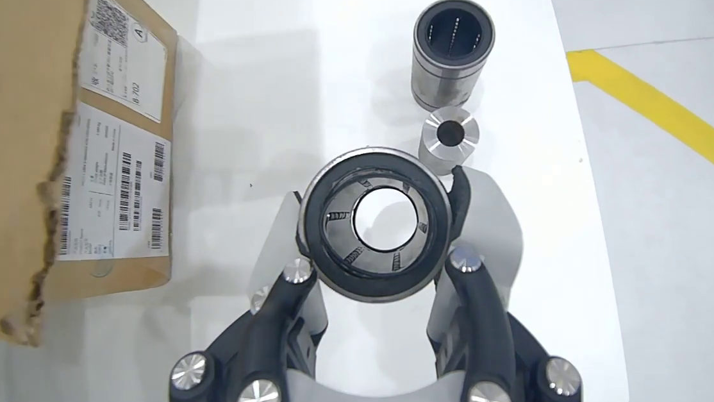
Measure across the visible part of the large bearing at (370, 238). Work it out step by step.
Real size ≈ 5.1 cm
Edge pixels: (351, 298), (400, 151)
Size in pixels = √((400 - 351)² + (298 - 151)²) = 155 px
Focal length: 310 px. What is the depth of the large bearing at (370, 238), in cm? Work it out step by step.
Depth = focal length · real size / size in pixels = 310 · 5.1 / 155 = 10.2 cm
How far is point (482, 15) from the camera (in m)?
0.191
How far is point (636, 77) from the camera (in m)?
0.842
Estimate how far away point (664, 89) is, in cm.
83.0
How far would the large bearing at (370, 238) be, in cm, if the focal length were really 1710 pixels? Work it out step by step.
Depth = focal length · real size / size in pixels = 1710 · 5.1 / 155 = 56.3 cm
